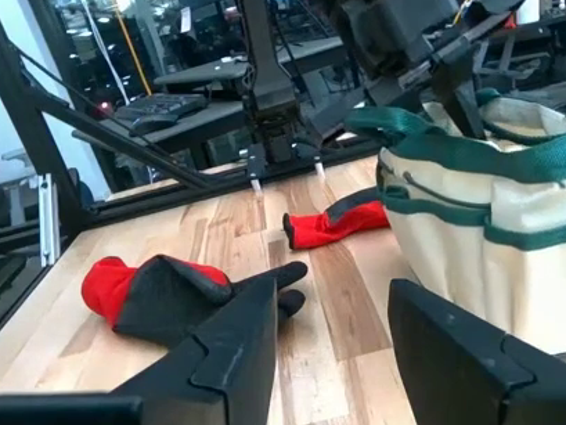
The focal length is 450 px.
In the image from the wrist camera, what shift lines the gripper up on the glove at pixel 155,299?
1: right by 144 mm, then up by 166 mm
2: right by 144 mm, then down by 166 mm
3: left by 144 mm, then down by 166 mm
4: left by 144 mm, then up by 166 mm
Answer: 3
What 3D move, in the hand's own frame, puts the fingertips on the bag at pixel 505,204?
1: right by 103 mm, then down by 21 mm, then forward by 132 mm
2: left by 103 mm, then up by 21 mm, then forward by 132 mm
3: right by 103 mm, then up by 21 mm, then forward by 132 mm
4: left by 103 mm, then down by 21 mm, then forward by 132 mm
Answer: 1
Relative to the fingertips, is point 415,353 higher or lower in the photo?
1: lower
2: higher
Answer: 1
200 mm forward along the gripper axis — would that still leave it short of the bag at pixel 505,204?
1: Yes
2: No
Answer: 2
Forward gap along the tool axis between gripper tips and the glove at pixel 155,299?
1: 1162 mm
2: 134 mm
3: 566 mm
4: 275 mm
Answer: 4
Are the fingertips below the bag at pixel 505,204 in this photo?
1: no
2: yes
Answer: 2
